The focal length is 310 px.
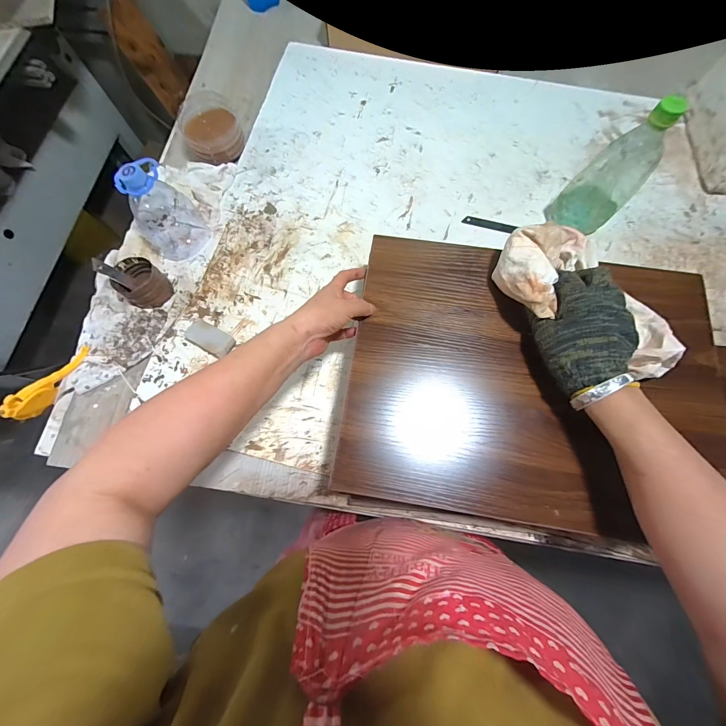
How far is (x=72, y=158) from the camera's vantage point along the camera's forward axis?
1.25 meters

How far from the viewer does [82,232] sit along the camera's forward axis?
1.36 meters

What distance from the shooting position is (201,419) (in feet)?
0.83

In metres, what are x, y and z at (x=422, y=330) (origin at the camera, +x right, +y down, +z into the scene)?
(0.074, -0.040, 0.391)

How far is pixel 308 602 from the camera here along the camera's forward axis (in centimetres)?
19.3

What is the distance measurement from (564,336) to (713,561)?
202mm

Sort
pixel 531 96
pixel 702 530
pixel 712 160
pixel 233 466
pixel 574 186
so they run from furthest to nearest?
1. pixel 531 96
2. pixel 712 160
3. pixel 574 186
4. pixel 233 466
5. pixel 702 530

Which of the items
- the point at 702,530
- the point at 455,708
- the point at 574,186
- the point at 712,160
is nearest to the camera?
the point at 455,708

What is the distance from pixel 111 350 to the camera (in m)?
0.50

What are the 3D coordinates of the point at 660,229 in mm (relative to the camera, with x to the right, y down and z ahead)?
(523, -236, 550)

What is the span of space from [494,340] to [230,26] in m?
0.92

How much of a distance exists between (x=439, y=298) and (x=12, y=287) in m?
1.57

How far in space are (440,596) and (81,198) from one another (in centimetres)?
187.1

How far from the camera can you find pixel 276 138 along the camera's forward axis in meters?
0.61

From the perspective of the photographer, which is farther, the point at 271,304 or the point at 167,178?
the point at 167,178

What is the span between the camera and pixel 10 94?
1002 mm

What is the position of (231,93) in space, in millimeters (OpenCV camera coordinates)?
(-281, -576, 669)

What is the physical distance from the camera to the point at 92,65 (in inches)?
48.96

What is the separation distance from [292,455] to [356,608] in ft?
0.89

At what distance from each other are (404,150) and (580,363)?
0.52m

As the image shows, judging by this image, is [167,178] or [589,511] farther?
[167,178]

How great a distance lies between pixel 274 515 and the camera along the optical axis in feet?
4.09

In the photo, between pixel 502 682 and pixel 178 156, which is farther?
pixel 178 156
